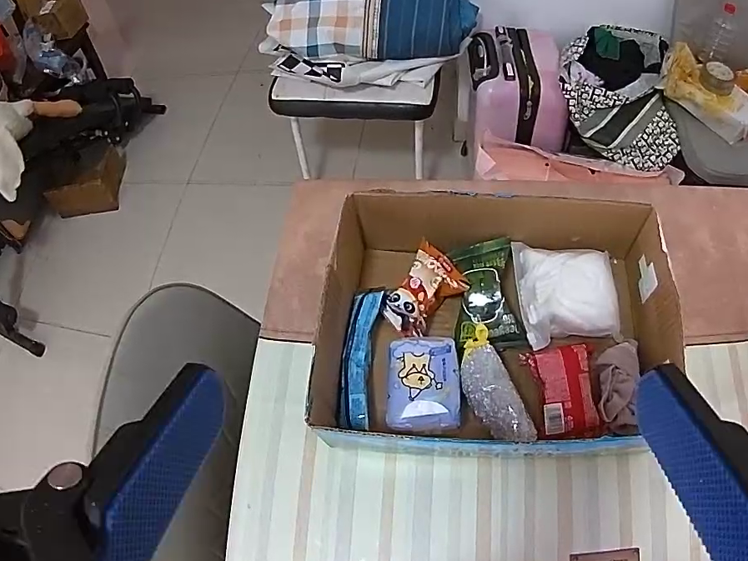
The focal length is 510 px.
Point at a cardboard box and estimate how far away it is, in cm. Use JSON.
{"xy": [88, 187], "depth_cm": 152.8}
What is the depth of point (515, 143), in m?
1.24
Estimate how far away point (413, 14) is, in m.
1.15
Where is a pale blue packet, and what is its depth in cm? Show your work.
Position in the image: (422, 364)
Edge pixels: (388, 384), (459, 384)
Size in pixels = 459 - 388 = 71 px
Physical size ≈ 7.1 cm
Depth = focal length × physical size / size in pixels = 510 × 7.1 / 71 = 51.0 cm
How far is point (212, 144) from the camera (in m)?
1.77
